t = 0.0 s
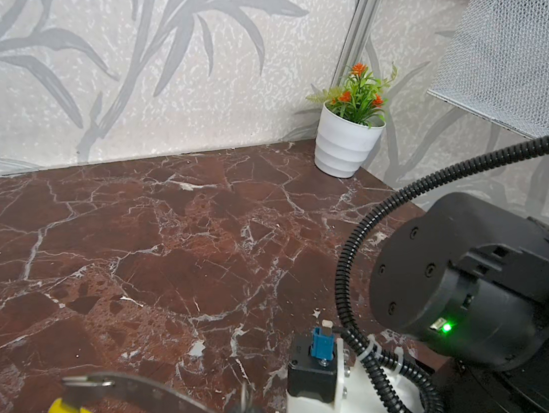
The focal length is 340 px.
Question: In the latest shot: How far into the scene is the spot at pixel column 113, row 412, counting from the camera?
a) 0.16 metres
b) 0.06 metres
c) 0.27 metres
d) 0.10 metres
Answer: c

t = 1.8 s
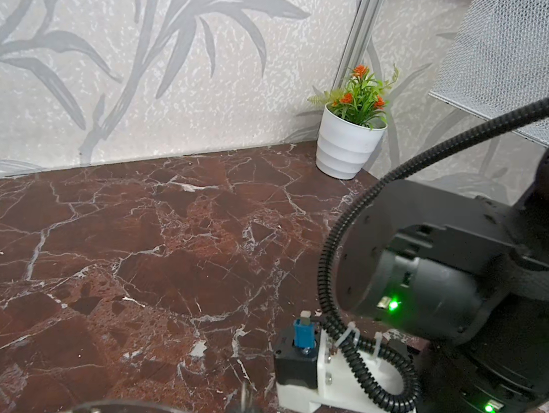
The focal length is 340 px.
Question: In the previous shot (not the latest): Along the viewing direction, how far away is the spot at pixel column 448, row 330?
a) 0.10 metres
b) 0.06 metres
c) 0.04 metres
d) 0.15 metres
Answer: d

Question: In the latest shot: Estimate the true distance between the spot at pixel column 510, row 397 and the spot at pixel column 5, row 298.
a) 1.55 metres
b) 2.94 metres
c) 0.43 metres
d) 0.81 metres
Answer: c

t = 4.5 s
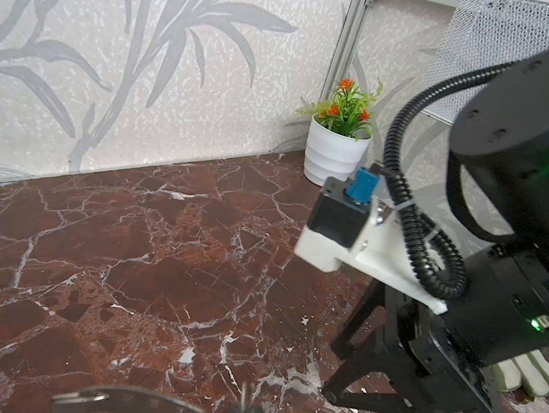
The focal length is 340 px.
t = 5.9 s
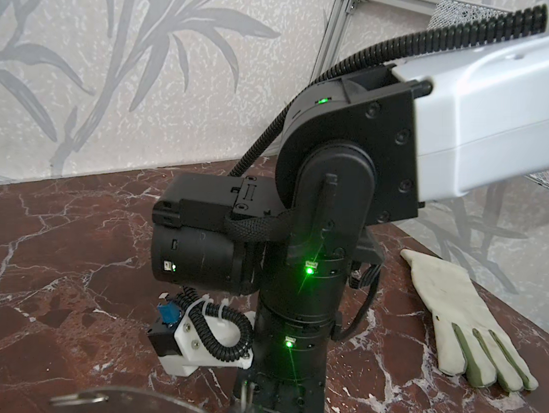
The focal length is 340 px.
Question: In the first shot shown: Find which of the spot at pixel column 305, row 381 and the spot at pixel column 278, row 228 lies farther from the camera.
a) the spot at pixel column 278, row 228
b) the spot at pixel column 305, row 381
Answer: a

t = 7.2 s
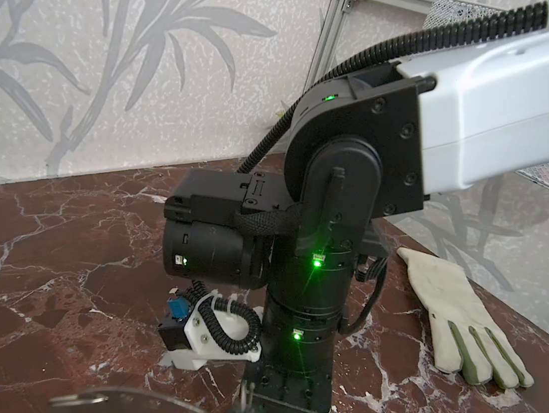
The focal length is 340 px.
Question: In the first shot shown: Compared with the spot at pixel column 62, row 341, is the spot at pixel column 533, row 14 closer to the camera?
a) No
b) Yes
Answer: a

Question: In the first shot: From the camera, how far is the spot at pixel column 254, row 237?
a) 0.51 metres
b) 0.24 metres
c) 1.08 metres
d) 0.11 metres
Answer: a

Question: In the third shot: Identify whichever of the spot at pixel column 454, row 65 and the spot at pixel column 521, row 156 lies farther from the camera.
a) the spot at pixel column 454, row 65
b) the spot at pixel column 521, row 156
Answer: a

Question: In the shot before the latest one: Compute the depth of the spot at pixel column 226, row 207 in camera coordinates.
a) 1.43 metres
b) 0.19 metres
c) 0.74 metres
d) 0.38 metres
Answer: b

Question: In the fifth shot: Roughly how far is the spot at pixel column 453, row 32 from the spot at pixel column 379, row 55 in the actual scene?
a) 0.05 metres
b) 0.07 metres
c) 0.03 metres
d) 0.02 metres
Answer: c

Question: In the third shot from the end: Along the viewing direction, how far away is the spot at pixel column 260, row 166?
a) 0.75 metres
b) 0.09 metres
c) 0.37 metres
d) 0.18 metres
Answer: a

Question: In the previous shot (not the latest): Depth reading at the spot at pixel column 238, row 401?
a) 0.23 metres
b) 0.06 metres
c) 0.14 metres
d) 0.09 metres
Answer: a

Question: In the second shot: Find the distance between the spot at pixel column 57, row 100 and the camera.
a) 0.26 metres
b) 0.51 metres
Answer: b

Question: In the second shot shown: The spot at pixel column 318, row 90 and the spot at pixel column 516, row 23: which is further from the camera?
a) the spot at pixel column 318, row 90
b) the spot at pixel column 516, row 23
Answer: a

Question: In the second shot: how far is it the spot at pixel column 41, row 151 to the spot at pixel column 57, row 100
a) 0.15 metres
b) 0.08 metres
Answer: b

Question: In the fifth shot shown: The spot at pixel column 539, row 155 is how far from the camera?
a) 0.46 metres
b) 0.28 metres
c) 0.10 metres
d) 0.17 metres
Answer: d

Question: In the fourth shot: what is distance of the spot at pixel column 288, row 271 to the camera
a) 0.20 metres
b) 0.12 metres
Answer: a

